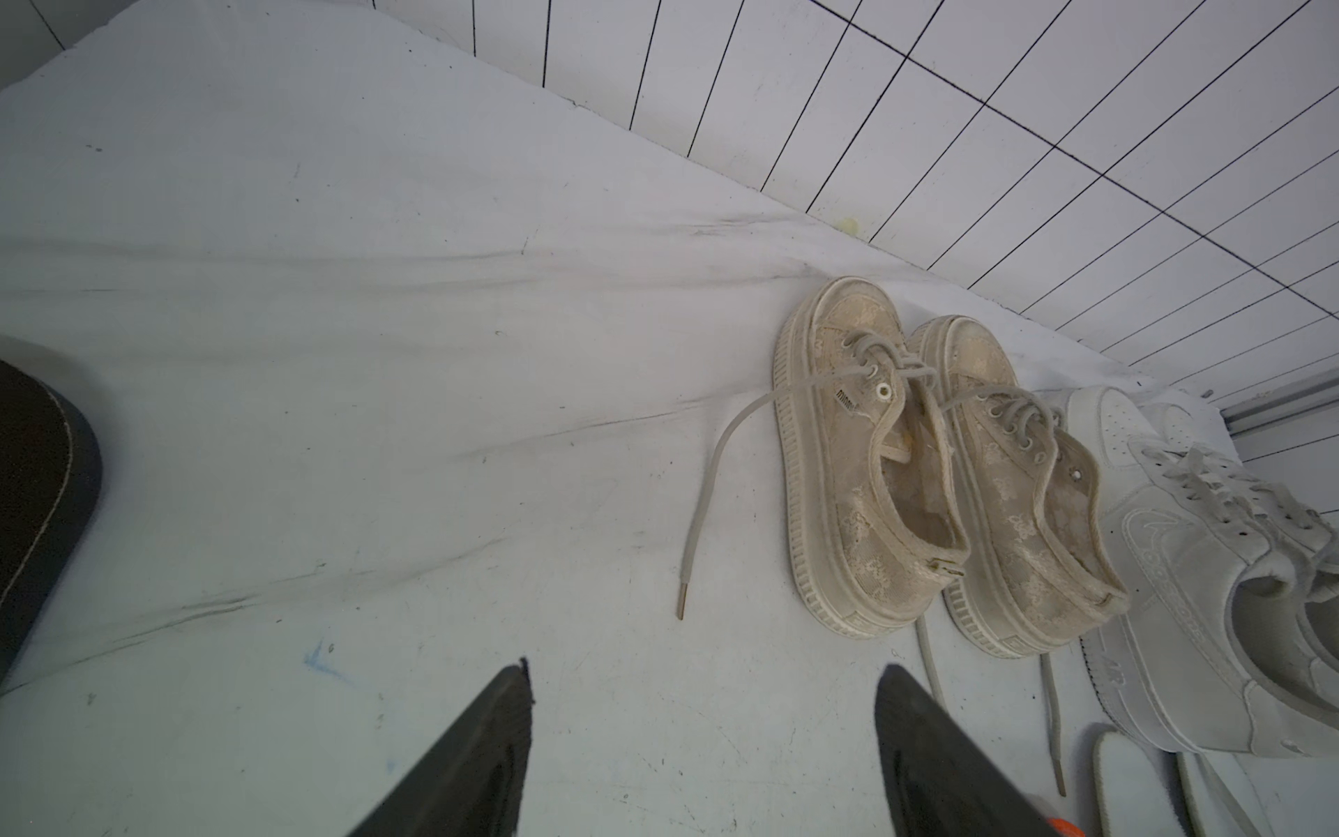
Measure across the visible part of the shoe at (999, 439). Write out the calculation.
True size: about 23.2 cm
Edge pixels: (972, 319), (1049, 651)
Size in pixels = sqrt((1049 - 972)^2 + (651 - 319)^2) = 341 px
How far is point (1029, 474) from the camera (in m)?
0.302
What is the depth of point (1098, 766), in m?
0.309
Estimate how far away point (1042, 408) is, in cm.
31.0
